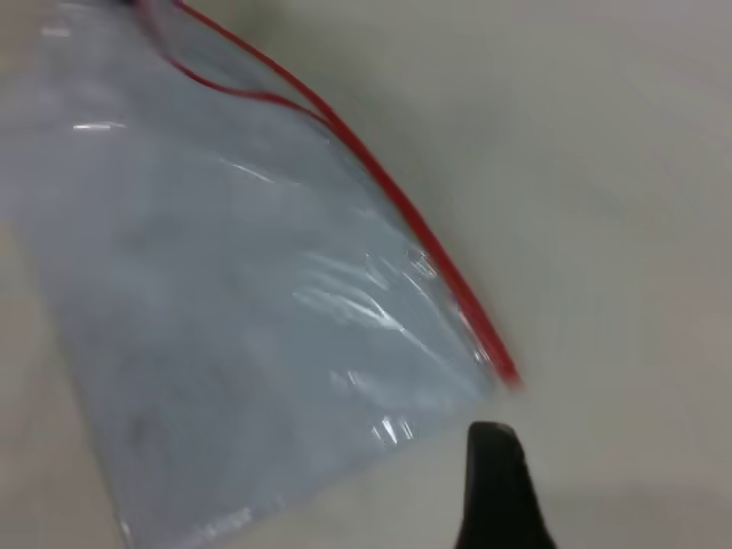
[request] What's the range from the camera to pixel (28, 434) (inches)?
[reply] 16.5 inches
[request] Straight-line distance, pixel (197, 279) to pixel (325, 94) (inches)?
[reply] 5.6 inches
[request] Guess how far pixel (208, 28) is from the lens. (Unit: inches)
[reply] 18.6 inches
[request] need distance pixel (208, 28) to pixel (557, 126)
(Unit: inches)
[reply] 9.4 inches
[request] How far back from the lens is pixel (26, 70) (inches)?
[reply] 19.2 inches
